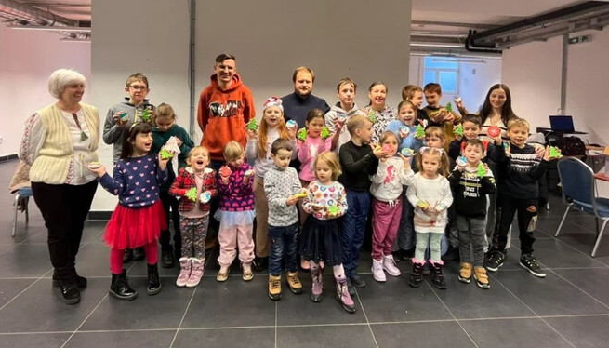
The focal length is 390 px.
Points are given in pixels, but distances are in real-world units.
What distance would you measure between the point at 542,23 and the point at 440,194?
18.4 feet

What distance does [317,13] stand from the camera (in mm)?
4765

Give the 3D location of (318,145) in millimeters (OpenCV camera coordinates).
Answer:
(110, -223, 3083)

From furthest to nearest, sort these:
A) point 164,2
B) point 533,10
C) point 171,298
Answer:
point 533,10 > point 164,2 > point 171,298

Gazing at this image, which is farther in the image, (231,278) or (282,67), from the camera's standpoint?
(282,67)

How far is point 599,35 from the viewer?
251 inches

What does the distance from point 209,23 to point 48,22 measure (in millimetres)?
4912

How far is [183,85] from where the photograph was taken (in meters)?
4.62

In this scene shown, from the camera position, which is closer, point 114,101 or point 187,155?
point 187,155

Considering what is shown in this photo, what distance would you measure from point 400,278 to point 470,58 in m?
9.70

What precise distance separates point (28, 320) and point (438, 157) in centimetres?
299

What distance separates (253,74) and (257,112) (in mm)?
453

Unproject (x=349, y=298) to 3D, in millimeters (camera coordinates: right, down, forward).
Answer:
(308, 854, 2720)

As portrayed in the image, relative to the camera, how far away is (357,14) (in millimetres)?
4823

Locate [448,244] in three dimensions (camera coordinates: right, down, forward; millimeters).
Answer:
(1310, 638, 3566)

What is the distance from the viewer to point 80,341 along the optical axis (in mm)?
2309

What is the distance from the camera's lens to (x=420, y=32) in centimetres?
900

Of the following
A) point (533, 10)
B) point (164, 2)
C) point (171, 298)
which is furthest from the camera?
point (533, 10)

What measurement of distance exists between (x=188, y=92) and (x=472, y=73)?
34.3 feet

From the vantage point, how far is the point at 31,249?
3.71 meters

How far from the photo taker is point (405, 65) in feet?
16.4

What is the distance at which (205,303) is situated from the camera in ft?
9.06
